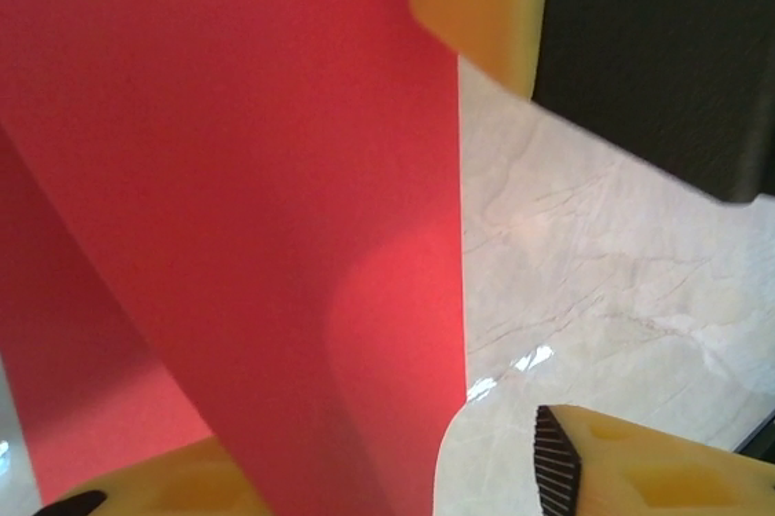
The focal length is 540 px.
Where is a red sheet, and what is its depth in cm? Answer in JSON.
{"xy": [227, 108], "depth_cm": 9.8}
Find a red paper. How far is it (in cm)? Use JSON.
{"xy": [99, 405], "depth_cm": 9.7}
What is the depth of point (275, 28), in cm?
9.9
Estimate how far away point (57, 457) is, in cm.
9.5
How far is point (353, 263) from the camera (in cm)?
12.4
